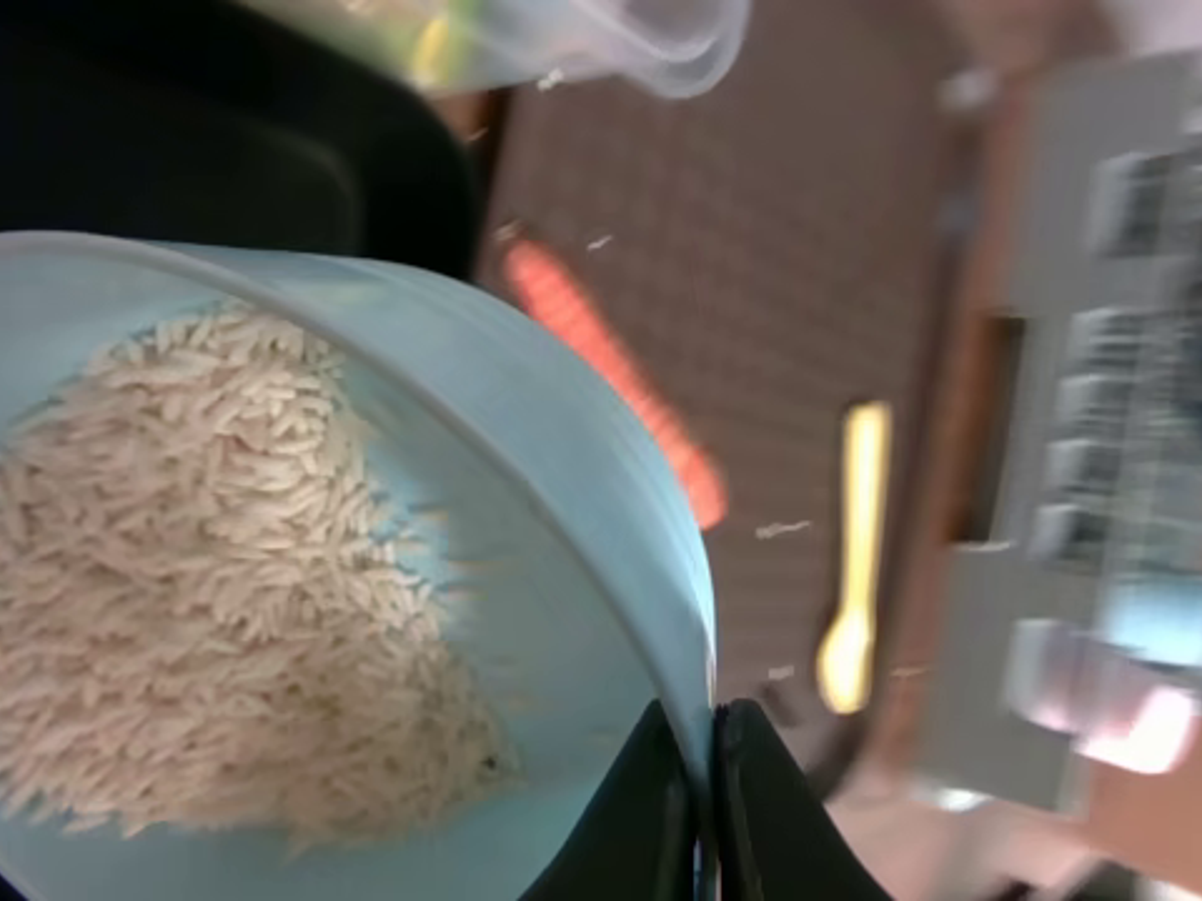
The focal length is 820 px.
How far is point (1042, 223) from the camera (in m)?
0.51
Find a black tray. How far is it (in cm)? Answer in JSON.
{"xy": [113, 116], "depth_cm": 17.3}
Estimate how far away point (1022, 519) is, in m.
0.49
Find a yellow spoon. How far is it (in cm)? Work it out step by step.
Position in the image: (847, 641)
Opposite edges: (840, 714), (866, 405)
Size in the image = sqrt((866 - 840)^2 + (714 - 405)^2) = 310 px
Real size: about 16.4 cm
Depth = focal length * real size / size in the image = 820 * 16.4 / 310 = 43.4 cm
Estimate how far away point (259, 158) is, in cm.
19.5
